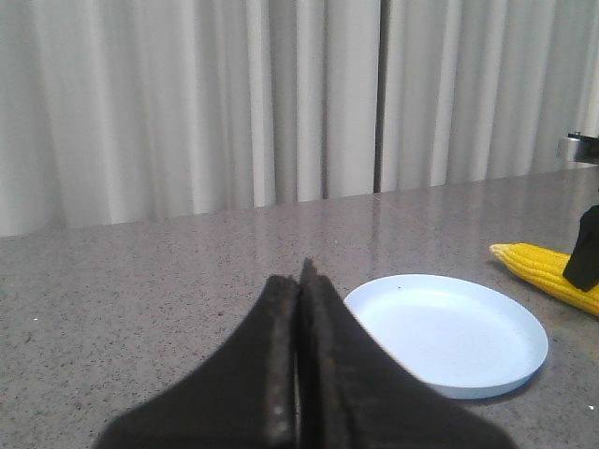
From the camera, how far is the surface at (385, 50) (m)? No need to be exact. Roughly 0.84 metres.
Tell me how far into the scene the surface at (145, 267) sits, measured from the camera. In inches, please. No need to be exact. Estimated at 24 inches.
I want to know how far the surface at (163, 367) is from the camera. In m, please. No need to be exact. About 0.40 metres from the camera.
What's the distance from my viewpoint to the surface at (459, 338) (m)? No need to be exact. 0.43 metres from the camera.
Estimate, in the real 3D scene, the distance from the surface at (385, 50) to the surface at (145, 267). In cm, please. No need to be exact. 56 centimetres
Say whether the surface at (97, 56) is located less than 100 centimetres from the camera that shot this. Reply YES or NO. YES
